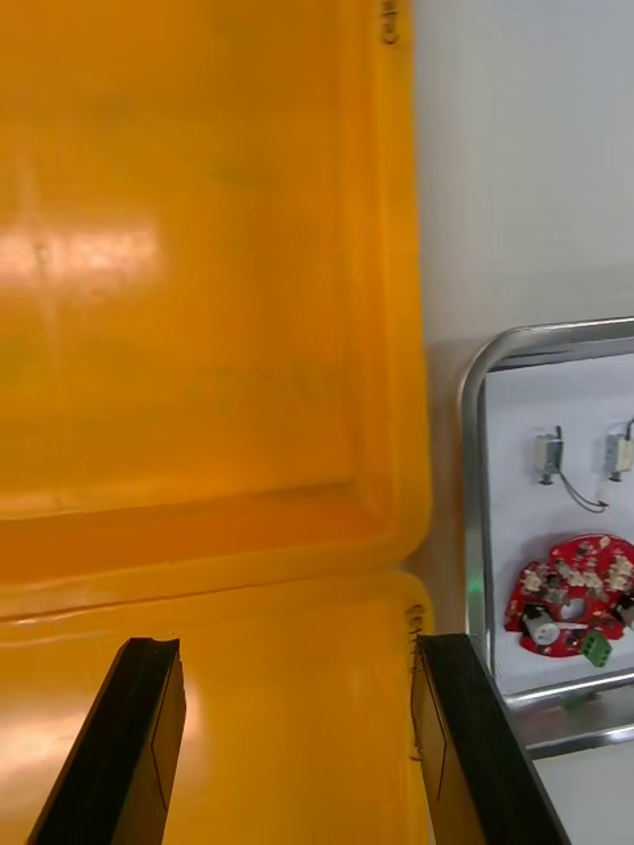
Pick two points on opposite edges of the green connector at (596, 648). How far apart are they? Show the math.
True span ≈ 1.7 cm
Edge pixels: (587, 658), (606, 639)
Span in pixels = √((606 − 587)² + (658 − 639)²) = 27 px
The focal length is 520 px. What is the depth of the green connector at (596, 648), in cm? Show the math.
Distance = focal length × true span ÷ span in pixels = 520 × 1.7 ÷ 27 = 32.7 cm
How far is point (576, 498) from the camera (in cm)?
31.5
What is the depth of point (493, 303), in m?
0.29
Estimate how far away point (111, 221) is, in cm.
25.4
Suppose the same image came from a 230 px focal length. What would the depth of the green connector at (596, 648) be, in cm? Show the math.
Distance = focal length × true span ÷ span in pixels = 230 × 1.7 ÷ 27 = 14.5 cm
